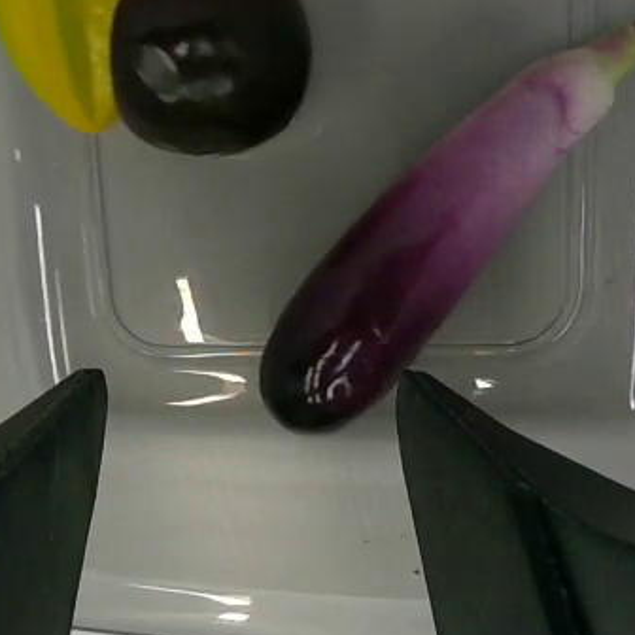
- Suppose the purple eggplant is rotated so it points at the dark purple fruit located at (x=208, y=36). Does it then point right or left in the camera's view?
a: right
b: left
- b
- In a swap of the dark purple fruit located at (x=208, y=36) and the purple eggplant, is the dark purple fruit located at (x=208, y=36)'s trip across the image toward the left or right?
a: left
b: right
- b
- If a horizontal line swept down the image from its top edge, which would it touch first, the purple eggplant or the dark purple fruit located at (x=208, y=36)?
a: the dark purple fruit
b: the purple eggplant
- a
